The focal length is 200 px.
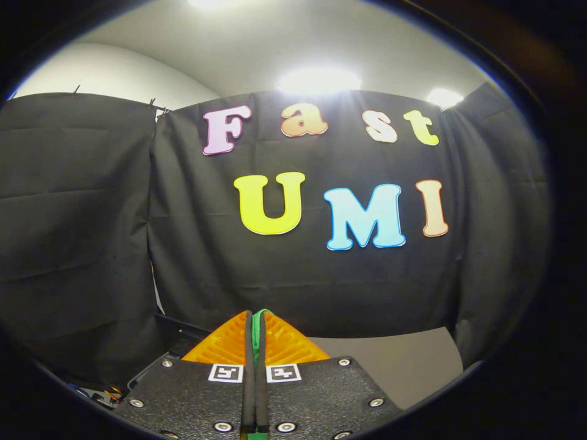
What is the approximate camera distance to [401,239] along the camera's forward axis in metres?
0.803

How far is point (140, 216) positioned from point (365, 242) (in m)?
1.052

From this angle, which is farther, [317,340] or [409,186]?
[409,186]

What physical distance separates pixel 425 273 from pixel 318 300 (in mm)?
549

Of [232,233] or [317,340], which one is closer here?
[317,340]

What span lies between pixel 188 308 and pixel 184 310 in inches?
0.99

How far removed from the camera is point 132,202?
28.47 inches

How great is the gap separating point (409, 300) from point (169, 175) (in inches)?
54.65

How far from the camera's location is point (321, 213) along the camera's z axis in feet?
2.886

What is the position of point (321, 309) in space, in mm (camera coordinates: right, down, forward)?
(147, 470, 839)

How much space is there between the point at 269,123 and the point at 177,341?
3.634 ft

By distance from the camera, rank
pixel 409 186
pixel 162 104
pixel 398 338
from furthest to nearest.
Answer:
pixel 162 104, pixel 409 186, pixel 398 338

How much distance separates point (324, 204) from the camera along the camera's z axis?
2.884 ft

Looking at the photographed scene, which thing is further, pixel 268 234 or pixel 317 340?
pixel 268 234

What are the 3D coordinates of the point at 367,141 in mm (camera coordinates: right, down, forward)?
(364, -425, 845)

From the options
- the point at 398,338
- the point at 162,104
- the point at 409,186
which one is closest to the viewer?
the point at 398,338

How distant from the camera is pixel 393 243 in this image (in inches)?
31.85

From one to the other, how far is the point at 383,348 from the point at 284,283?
60.3 cm

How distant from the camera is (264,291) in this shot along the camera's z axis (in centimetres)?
85.8

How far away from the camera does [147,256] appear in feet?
2.483

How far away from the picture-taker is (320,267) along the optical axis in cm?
86.1

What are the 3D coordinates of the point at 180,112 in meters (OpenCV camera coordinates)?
(-0.639, -0.760, 0.894)

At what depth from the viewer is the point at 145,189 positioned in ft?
2.611
